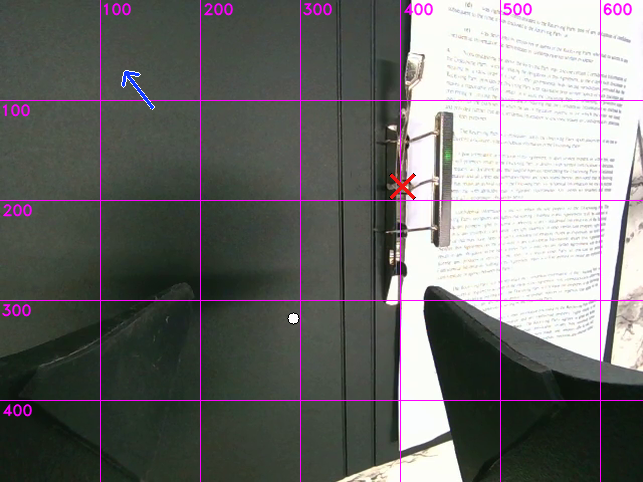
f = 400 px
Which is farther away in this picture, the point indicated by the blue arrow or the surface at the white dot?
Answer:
the surface at the white dot
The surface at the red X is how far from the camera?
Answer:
about 20.8 centimetres
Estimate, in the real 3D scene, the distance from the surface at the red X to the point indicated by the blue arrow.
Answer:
about 13.7 centimetres
